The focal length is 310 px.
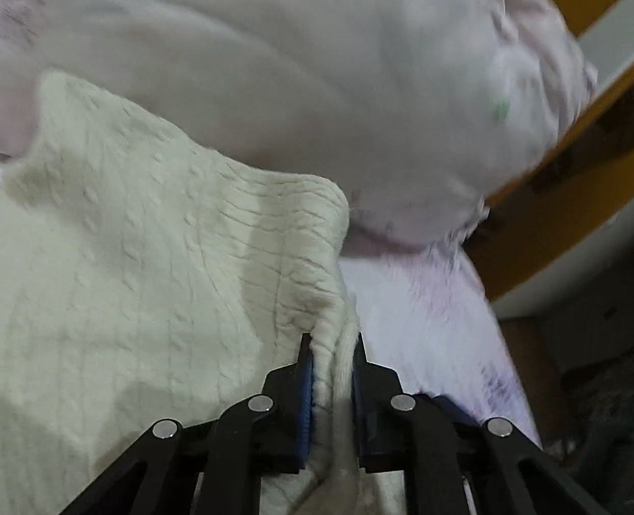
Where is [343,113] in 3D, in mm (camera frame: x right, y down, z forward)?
(17, -98, 197)

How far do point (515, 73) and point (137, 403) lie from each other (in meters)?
0.340

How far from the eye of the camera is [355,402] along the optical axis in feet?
0.277

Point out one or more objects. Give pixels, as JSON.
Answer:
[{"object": "floral bedsheet", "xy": [409, 299]}, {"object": "cream cable-knit garment", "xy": [132, 289]}]

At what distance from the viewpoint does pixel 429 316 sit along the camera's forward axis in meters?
0.320

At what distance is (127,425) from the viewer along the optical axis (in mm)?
86

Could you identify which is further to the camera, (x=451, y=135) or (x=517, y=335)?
(x=517, y=335)

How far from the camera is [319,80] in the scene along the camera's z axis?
0.175 m

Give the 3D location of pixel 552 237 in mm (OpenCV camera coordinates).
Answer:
(1180, -108, 1251)

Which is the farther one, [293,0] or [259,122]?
[259,122]

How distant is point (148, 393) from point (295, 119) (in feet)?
0.593

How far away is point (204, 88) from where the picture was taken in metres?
0.163

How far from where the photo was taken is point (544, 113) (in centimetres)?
23.8

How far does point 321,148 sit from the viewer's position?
220mm

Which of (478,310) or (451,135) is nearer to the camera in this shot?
(451,135)

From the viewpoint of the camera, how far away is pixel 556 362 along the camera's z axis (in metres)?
2.694

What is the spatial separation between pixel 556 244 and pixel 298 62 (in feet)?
5.293

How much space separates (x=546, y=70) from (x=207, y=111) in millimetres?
318
